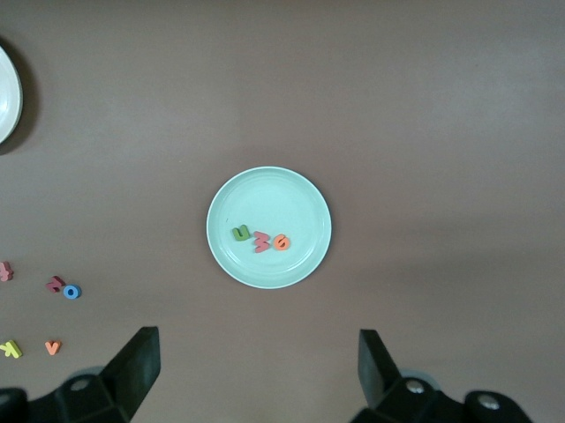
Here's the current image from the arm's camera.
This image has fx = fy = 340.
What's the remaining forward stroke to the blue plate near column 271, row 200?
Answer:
39.8 centimetres
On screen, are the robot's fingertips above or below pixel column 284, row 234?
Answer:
Below
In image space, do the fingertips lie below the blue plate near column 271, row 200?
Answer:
Yes
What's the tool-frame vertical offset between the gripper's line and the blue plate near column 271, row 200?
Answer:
Up 3.4 centimetres
